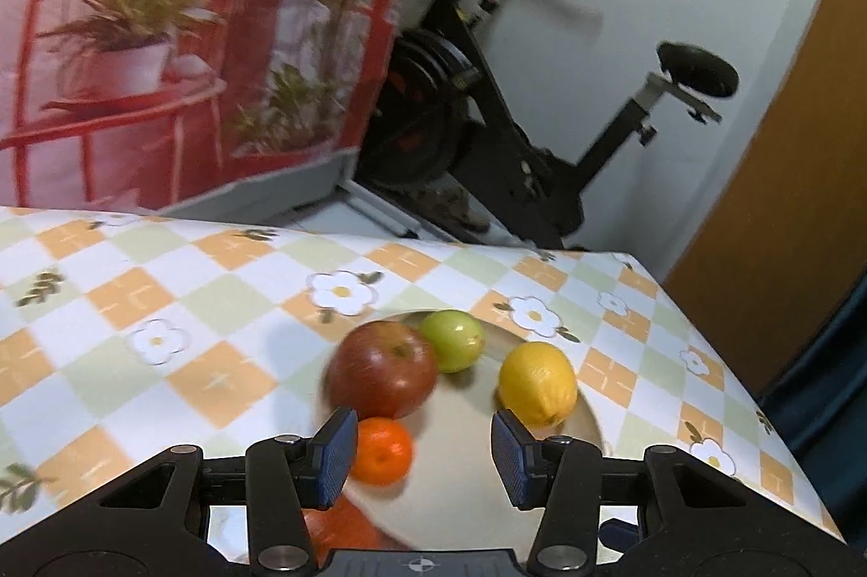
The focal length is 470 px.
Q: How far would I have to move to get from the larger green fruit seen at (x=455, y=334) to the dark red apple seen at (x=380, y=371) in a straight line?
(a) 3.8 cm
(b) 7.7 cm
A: b
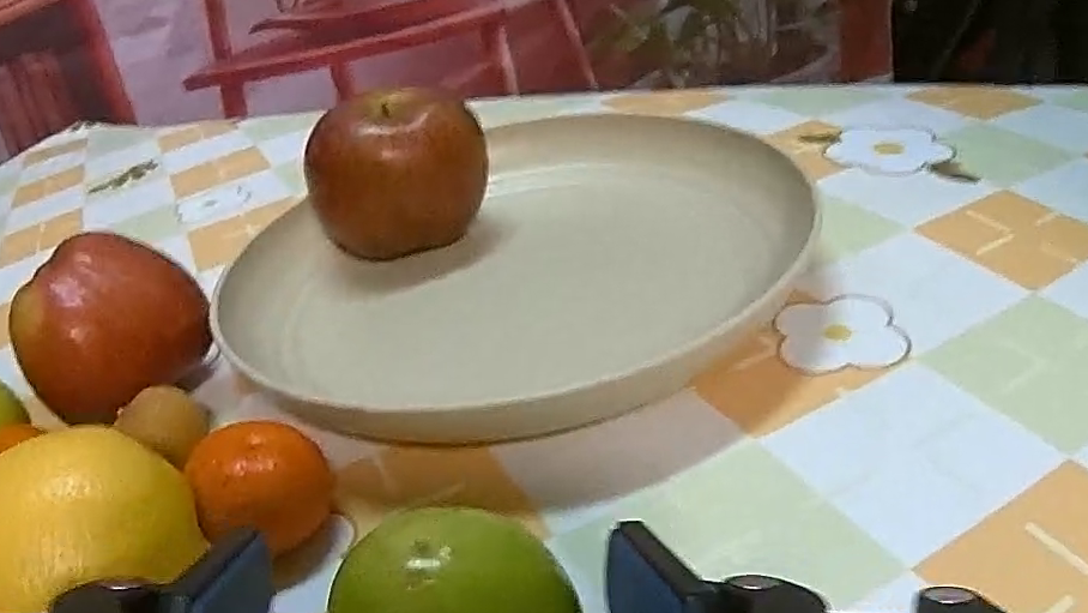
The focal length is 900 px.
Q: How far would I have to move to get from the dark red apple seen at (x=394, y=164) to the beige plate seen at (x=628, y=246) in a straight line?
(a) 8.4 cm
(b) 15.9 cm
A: a
